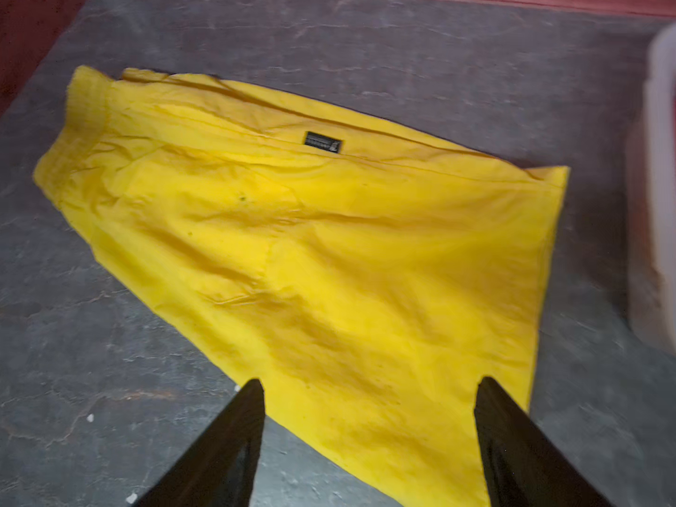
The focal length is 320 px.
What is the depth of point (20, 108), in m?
0.448
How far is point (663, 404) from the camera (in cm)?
25.6
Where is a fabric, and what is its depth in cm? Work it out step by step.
Pixel: (350, 274)
Edges: (71, 224), (535, 350)
Apparent span = √((535 - 71)² + (350 - 224)²) = 481 px
Real span ≈ 48.8 cm
Distance from the camera = focal length · real span / apparent span = 320 · 48.8 / 481 = 32.5 cm
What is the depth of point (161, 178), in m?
0.345
